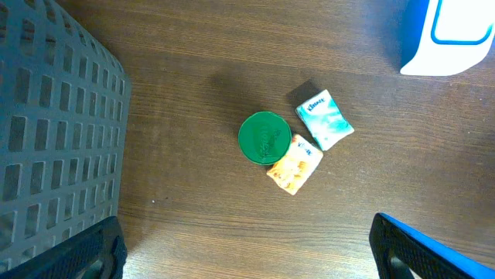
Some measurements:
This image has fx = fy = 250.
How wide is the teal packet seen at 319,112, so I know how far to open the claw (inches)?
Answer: I'd estimate 2.0 in.
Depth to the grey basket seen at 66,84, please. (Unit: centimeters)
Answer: Around 24.2 cm.
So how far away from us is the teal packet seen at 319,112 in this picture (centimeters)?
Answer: Looks like 36.1 cm.
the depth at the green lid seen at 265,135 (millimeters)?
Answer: Maybe 310 mm.
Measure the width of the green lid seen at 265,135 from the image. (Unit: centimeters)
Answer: About 6.5 cm.
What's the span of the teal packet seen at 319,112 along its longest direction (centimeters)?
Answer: 7.2 cm, roughly.
